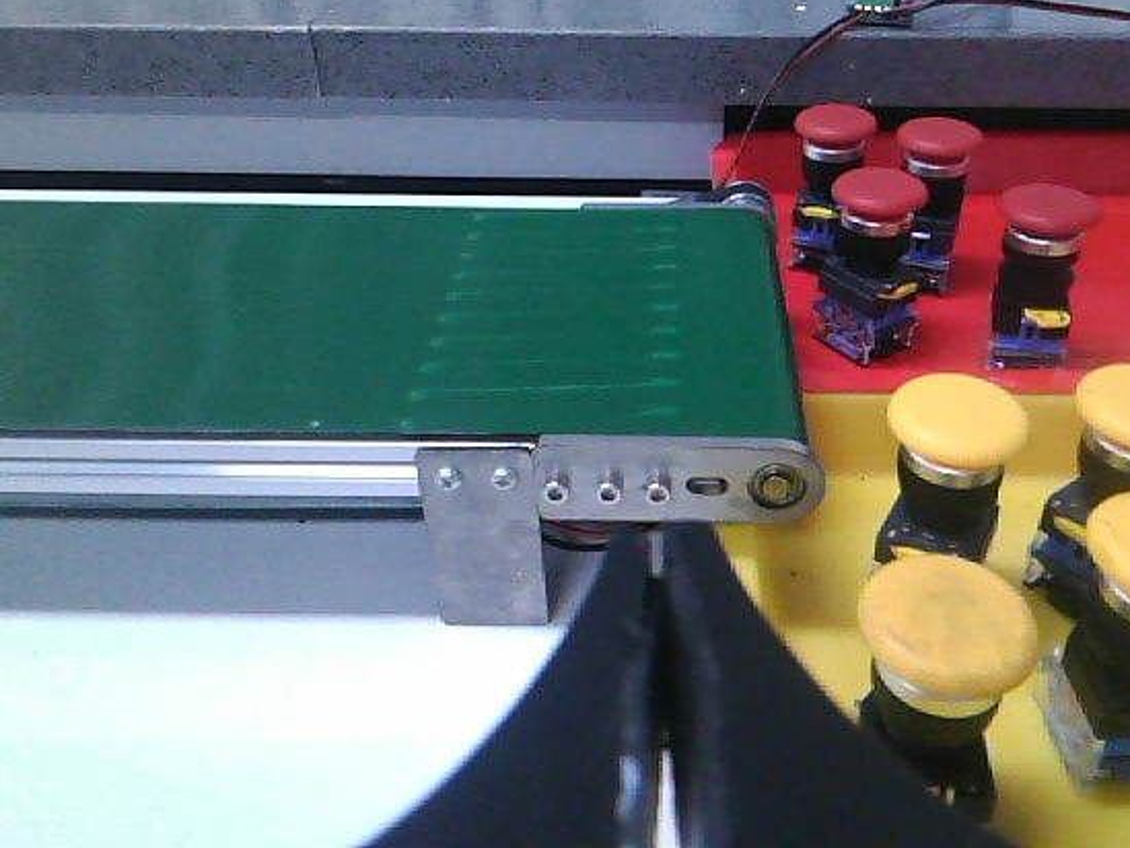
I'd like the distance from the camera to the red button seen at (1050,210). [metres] approximately 0.394 m
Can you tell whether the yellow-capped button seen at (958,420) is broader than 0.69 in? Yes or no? yes
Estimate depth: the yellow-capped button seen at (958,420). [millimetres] approximately 280 mm
